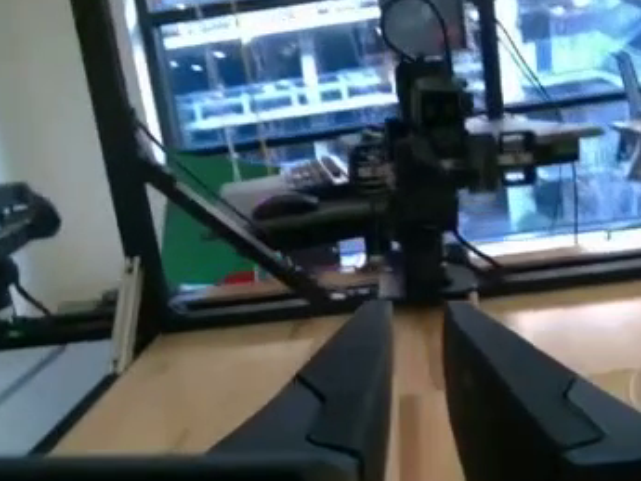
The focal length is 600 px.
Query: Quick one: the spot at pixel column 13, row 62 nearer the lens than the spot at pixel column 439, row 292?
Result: No.
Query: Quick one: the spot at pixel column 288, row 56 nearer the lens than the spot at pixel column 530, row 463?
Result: No.
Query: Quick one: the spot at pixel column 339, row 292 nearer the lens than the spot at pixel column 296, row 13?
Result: Yes.
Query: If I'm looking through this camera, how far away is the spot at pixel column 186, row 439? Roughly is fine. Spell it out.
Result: Fifty-four centimetres.
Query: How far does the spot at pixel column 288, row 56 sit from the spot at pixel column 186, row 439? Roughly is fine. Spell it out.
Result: Three hundred twenty-two centimetres.
